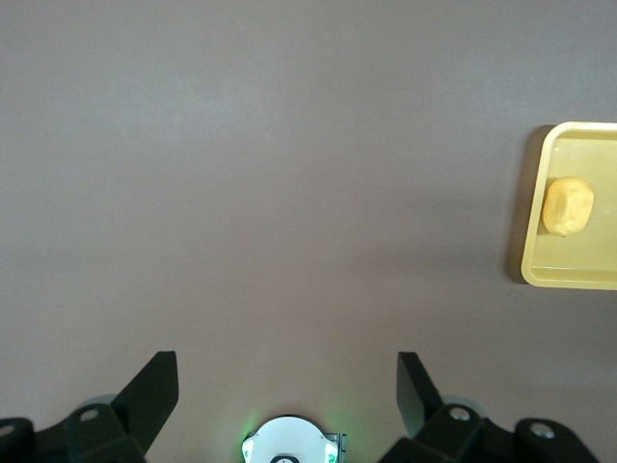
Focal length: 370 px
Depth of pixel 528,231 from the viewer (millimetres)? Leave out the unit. 604
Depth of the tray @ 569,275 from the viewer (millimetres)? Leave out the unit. 624
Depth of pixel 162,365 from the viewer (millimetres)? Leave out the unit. 137
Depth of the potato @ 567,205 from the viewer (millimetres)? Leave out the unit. 565
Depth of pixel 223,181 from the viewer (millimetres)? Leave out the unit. 622
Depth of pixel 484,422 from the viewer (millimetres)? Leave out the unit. 103
